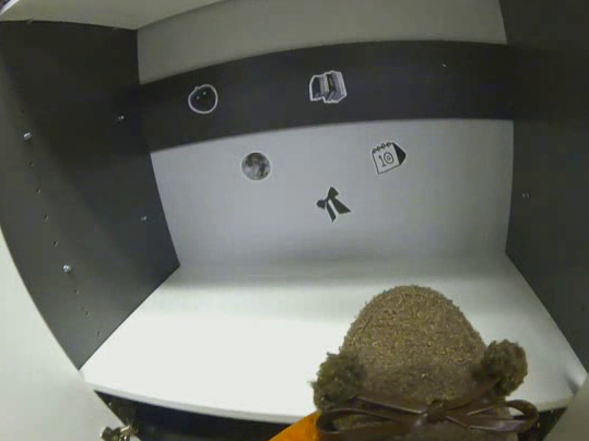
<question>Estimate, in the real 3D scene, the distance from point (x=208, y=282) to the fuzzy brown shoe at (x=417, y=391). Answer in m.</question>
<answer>0.410 m</answer>
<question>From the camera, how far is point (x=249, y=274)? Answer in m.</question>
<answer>0.478 m</answer>
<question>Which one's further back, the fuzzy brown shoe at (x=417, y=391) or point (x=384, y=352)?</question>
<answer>point (x=384, y=352)</answer>
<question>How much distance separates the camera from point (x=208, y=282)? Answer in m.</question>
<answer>0.471 m</answer>
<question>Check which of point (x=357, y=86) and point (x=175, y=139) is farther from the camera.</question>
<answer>point (x=175, y=139)</answer>
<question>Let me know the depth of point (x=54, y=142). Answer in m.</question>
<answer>0.302 m</answer>
